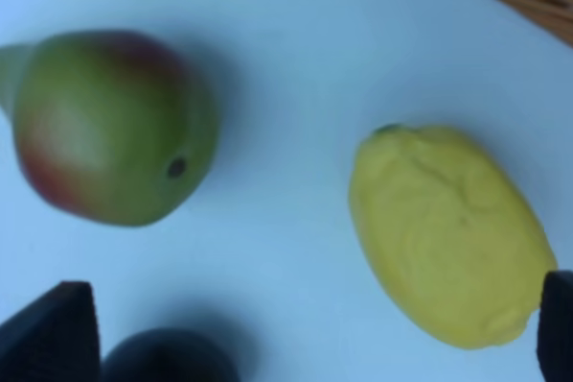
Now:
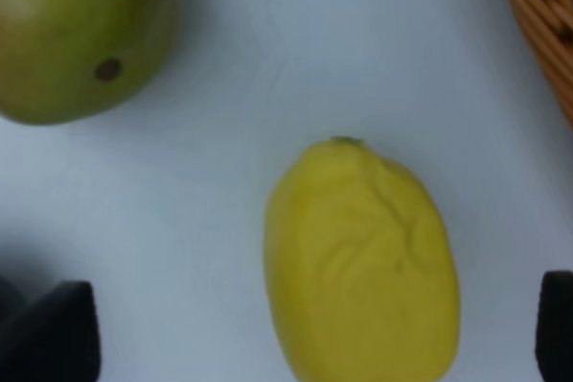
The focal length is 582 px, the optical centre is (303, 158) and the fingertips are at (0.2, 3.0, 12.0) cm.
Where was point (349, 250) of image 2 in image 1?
[416, 224]
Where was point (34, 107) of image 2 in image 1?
[133, 217]
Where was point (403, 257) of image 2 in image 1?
[464, 211]
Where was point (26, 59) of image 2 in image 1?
[109, 191]
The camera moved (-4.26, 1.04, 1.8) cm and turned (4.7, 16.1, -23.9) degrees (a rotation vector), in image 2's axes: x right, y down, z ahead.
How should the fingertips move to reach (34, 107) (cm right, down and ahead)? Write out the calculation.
In image 1: (133, 217)
Lens distortion: small
Without the rotation = (133, 217) rotated by (-4.7, -16.1, 23.9) degrees = (-85, 154)
Parallax in x = -85 - 34 = -119 px
Pixels from centre = -85 - 303 = -388 px
Depth = (focal length * move right - pixels from centre * move ahead) / parallax = (582 * (-4.26) - (-388) * 1.8) / (-119) = (-2479.32 - (-698.4)) / (-119) = -1780.92 / (-119) = 15.0 cm
Right of the camera = (x - centre x) * depth / focal length = (34 - 303) * 15.0 / 582 = -6.9 cm
Down from the camera = (y - centre y) * depth / focal length = (107 - 158) * 15.0 / 582 = -1.3 cm
Offset = (right, down, depth) - fingertips = (-6.9, -1.3, 15.0) - (0.2, 3.0, 12.0) = (-7.1, -4.3, 3.0) cm
If I closed now, would that point be between the fingertips? no
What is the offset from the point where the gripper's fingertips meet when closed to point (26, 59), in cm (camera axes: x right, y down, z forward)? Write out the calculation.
In image 1: (109, 191)
Lens distortion: small
Without the rotation = (109, 191) rotated by (-4.7, -16.1, 23.9) degrees = (-100, 115)
Parallax in x = -100 - 26 = -126 px
Pixels from centre = -100 - 303 = -403 px
Depth = (focal length * move right - pixels from centre * move ahead) / parallax = (582 * (-4.26) - (-403) * 1.8) / (-126) = (-2479.32 - (-725.4)) / (-126) = -1753.92 / (-126) = 13.9 cm
Right of the camera = (x - centre x) * depth / focal length = (26 - 303) * 13.9 / 582 = -6.6 cm
Down from the camera = (y - centre y) * depth / focal length = (59 - 158) * 13.9 / 582 = -2.4 cm
Offset = (right, down, depth) - fingertips = (-6.6, -2.4, 13.9) - (0.2, 3.0, 12.0) = (-6.8, -5.4, 1.9) cm
If I closed now, would that point be between the fingertips? no
